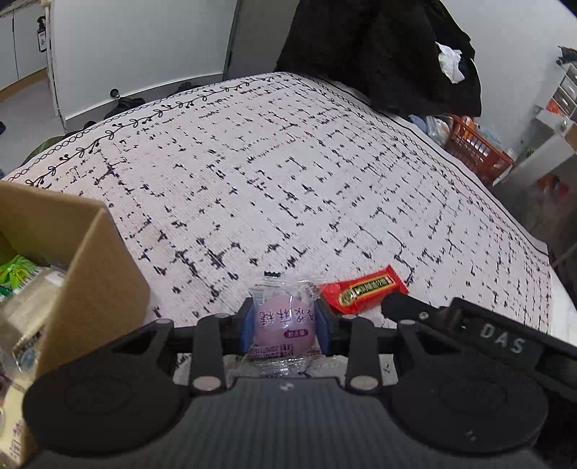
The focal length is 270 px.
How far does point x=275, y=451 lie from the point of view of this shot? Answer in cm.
4 cm

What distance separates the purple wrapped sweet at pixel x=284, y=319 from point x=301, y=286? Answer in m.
0.02 m

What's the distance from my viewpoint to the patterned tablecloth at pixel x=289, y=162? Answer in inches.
11 in

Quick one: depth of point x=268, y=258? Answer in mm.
209 mm

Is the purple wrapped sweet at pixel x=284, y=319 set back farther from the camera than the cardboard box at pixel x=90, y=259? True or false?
true

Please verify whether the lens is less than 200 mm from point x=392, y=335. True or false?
true

